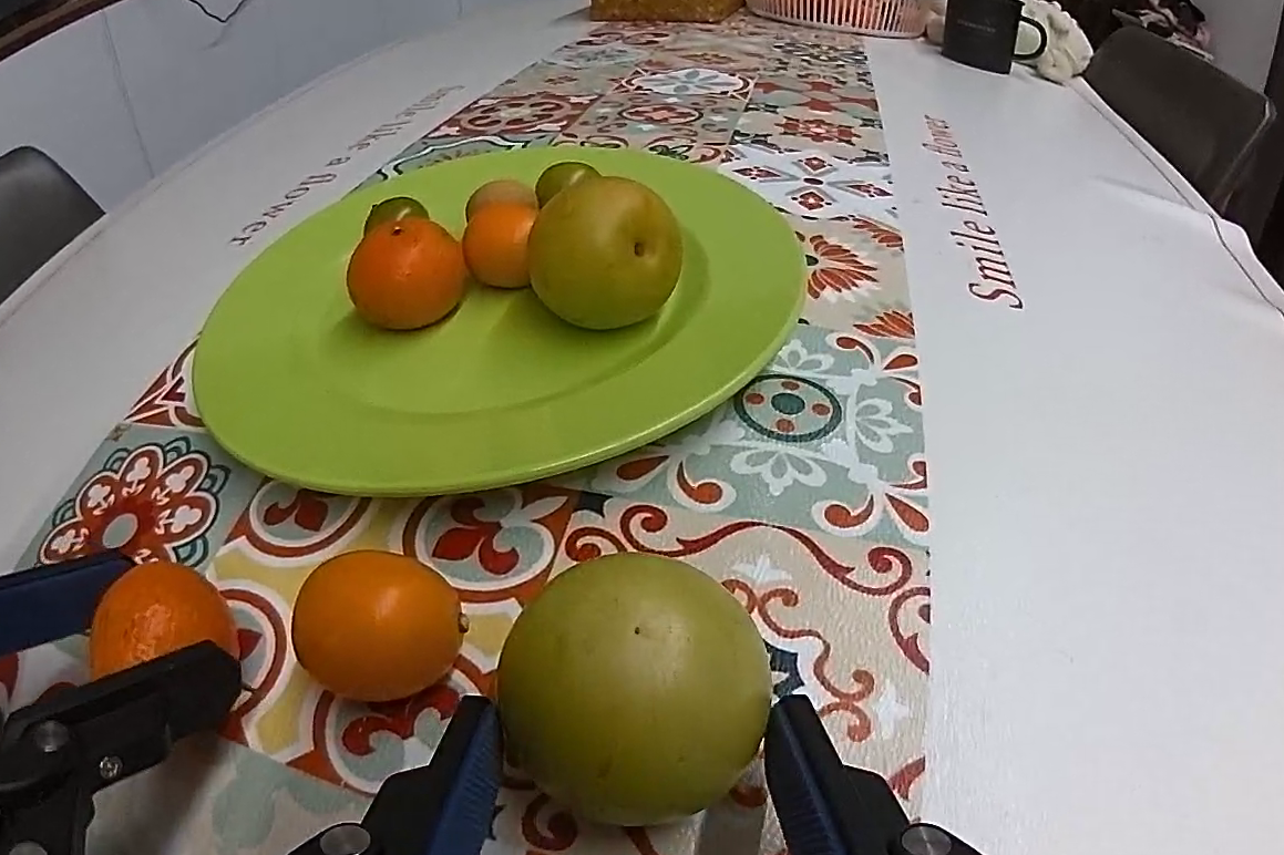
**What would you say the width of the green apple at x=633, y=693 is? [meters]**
Something like 0.045 m.

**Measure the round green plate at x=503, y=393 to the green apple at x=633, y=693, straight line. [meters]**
Roughly 0.121 m in a straight line.

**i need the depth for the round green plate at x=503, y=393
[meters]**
The round green plate at x=503, y=393 sits about 0.195 m away.

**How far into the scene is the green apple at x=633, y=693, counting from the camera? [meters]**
0.101 m.

